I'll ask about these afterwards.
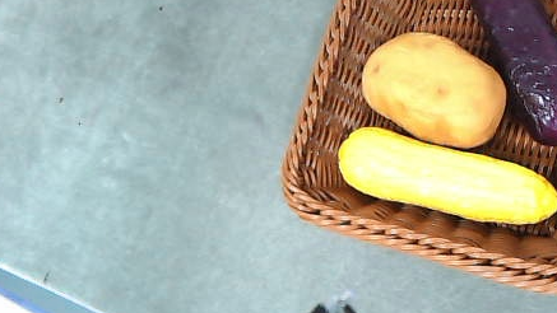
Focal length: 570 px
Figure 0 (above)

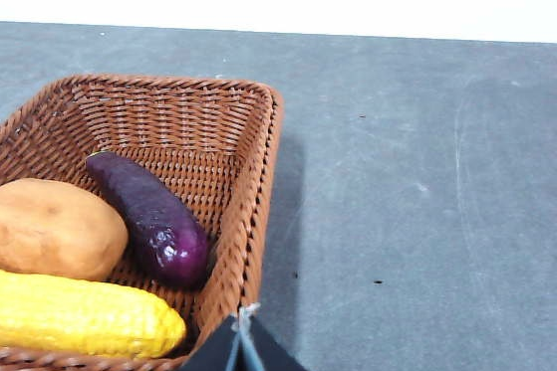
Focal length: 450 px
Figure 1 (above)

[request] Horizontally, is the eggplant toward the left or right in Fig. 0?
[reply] right
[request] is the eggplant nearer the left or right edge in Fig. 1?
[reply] left
